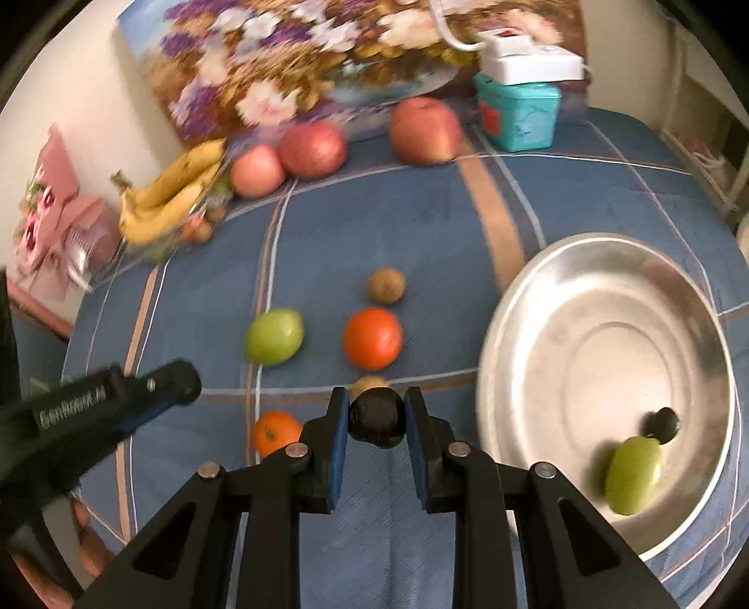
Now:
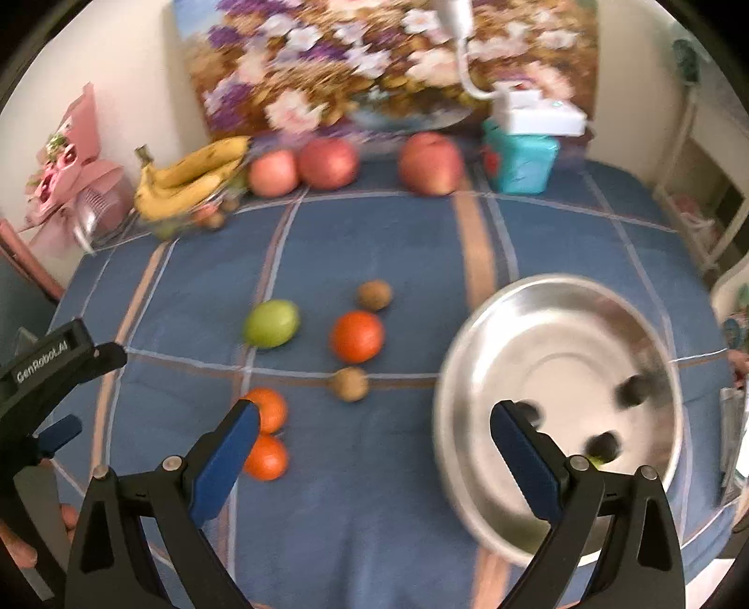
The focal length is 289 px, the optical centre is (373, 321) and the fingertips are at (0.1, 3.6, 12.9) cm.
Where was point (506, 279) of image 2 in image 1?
[534, 246]
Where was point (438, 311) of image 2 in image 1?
[462, 293]
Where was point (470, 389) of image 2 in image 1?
[512, 381]
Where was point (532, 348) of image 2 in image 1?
[574, 323]
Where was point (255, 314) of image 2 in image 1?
[256, 328]
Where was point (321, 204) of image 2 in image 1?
[313, 194]
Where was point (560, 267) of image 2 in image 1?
[588, 225]
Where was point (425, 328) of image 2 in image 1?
[451, 315]
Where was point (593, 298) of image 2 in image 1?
[631, 256]
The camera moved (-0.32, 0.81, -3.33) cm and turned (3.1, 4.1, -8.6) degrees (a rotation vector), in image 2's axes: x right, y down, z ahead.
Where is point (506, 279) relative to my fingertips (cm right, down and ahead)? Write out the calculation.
Same point in image 1: (534, 246)
Lens distortion: too large to triangulate
Estimated depth ≈ 23.3 cm
Right of the camera ≈ 11.7 cm
Down from the camera ≈ -3.7 cm
Offset = (right, down, depth) - fingertips = (11.7, -3.7, 23.3) - (0.1, 3.6, 12.9) = (11.6, -7.3, 10.4) cm
Between the fingers? no
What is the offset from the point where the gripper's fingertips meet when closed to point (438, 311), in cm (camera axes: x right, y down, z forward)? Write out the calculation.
Same point in image 1: (462, 293)
Lens distortion: small
Corrected for the turn = (462, 293) rotated by (-3.1, -4.1, 8.6) degrees = (442, 321)
Parallax in y = 321 - 311 = 10 px
Pixels from centre = 321 - 321 = 0 px
Depth = (focal length * move down - pixels from centre * move ahead) / parallax = (289 * 0.81 - 0 * (-3.33)) / 10 = (234.09 - 0) / 10 = 234.09 / 10 = 23.4 cm
Right of the camera = (x - centre x) * depth / focal length = (438 - 373) * 23.4 / 289 = 5.3 cm
Down from the camera = (y - centre y) * depth / focal length = (311 - 321) * 23.4 / 289 = -0.8 cm
Offset = (right, down, depth) - fingertips = (5.3, -0.8, 23.4) - (0.1, 3.6, 12.9) = (5.2, -4.4, 10.5) cm
Between the fingers? no
